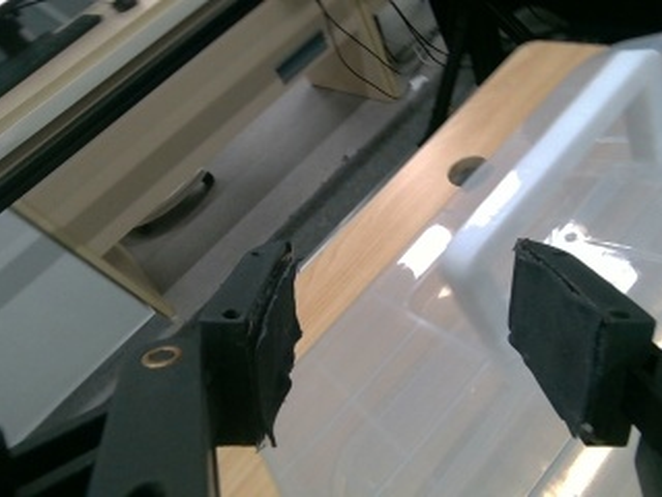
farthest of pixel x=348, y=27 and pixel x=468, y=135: pixel x=348, y=27
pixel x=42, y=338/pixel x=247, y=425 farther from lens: pixel x=42, y=338
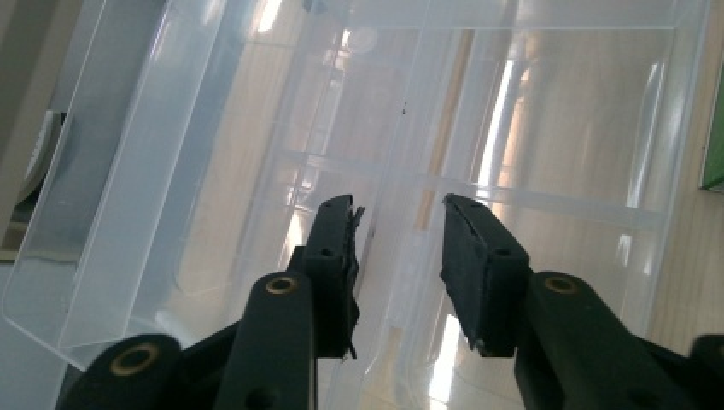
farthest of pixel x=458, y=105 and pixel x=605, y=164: pixel x=458, y=105
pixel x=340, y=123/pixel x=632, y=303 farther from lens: pixel x=340, y=123
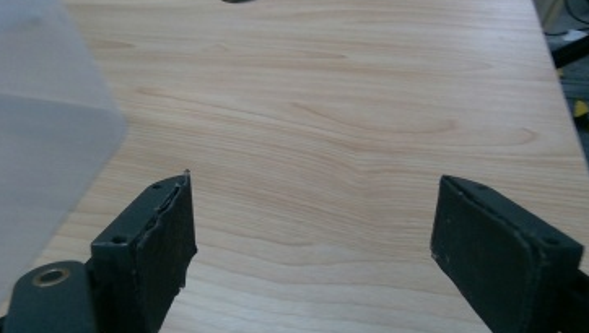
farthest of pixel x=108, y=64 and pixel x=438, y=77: pixel x=108, y=64
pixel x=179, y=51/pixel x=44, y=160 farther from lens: pixel x=179, y=51
